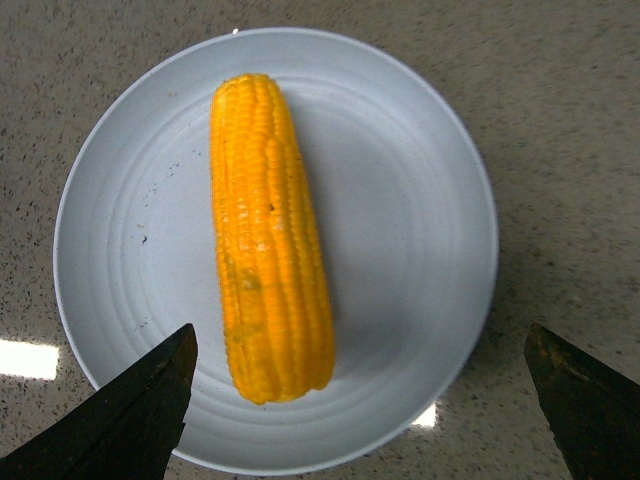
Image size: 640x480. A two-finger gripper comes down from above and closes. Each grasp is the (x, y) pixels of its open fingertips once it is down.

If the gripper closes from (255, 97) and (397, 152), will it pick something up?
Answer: No

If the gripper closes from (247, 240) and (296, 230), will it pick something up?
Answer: No

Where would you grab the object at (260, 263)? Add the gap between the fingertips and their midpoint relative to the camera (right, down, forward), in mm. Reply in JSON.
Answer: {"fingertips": [[205, 247], [339, 222]], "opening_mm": 69, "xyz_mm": [-24, -5, 200]}

